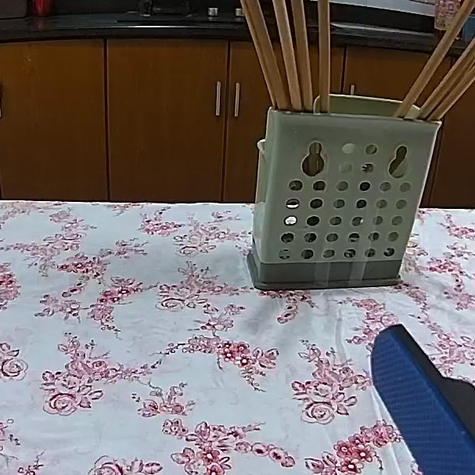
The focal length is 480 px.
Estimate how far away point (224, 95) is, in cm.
146.7
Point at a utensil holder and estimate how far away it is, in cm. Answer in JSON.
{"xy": [340, 178], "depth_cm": 33.0}
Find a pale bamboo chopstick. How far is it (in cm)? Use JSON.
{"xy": [306, 87], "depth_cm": 29.7}
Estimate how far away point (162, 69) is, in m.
1.434
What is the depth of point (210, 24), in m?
1.422
